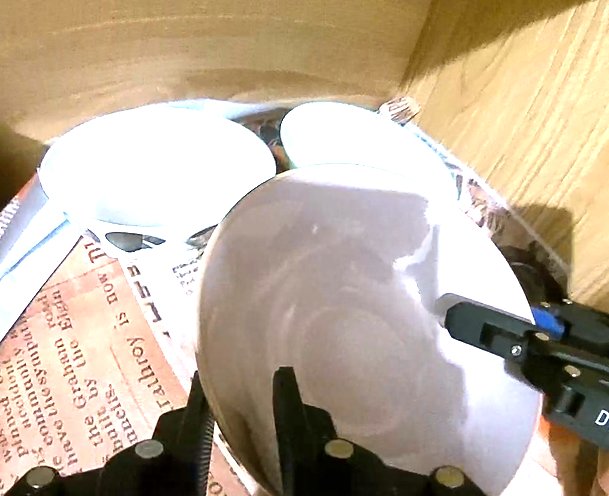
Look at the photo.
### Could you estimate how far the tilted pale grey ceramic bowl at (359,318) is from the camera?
It's 185 mm away.

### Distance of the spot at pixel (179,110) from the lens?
Depth: 251 mm.

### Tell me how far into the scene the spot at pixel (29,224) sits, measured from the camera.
Roughly 177 mm from the viewpoint.

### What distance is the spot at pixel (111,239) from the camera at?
It's about 166 mm away.

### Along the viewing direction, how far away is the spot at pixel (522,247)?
I'd say 320 mm.

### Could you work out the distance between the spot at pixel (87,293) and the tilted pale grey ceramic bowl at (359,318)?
About 153 mm apart.

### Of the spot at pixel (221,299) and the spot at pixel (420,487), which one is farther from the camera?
The more distant is the spot at pixel (221,299).

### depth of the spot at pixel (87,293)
Close to 180 mm.

